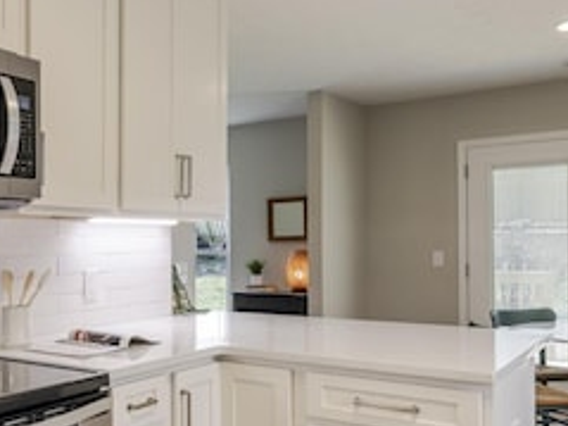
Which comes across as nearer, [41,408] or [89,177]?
[41,408]

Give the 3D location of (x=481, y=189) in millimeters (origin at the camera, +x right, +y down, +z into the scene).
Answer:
(1436, -169, 6031)

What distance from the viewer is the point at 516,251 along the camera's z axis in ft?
19.4

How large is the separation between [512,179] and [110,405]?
15.4ft

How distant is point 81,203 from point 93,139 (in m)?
0.22

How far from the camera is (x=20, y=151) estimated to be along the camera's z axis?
1.83 m

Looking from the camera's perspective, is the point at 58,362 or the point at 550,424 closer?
the point at 58,362

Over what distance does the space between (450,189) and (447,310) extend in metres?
0.96

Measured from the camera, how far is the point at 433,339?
263 cm

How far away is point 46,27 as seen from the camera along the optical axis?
206 cm

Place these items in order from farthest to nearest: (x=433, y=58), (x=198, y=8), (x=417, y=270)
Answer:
(x=417, y=270) > (x=433, y=58) > (x=198, y=8)

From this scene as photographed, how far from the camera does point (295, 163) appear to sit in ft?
22.7

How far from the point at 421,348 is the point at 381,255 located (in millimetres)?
3952

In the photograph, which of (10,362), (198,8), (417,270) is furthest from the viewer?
(417,270)

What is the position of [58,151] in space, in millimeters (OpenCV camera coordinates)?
(-687, -191, 2078)

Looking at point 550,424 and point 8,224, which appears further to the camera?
point 550,424

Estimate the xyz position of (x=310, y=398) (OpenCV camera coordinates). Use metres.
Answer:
(0.07, 0.57, 2.24)

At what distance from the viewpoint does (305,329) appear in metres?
2.82

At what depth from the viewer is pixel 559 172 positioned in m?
5.80

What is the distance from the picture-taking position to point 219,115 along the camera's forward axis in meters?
2.95

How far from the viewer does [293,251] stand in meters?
6.90

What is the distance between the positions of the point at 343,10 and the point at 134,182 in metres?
1.78

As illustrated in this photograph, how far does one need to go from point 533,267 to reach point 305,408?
4007 millimetres
